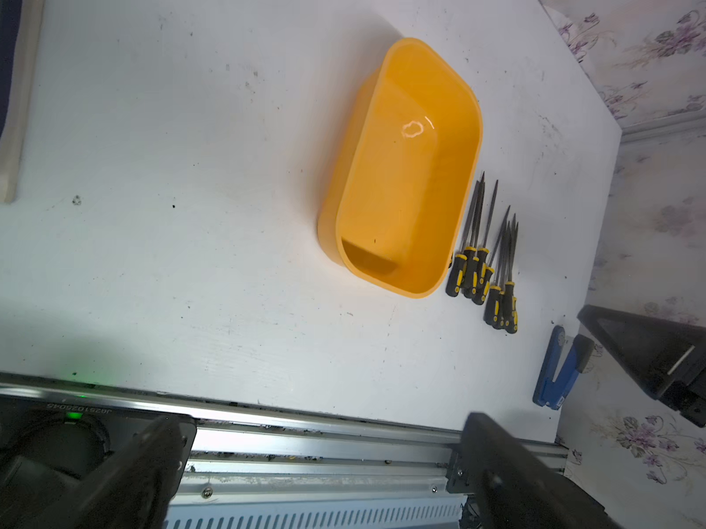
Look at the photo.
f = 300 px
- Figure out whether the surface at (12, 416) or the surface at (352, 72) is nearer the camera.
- the surface at (12, 416)
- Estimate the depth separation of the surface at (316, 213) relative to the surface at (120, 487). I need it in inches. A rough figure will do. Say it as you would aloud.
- eleven inches
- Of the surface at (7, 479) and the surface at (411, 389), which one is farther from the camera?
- the surface at (411, 389)
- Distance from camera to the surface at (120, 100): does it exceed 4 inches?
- yep
